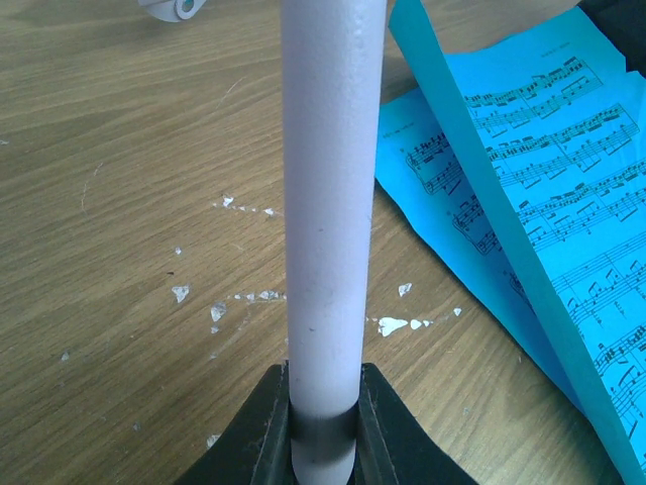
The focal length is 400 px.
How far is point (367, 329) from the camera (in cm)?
16.0
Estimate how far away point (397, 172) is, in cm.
19.4
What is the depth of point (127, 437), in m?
0.120
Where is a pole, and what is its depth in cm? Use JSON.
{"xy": [333, 39], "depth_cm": 4.8}
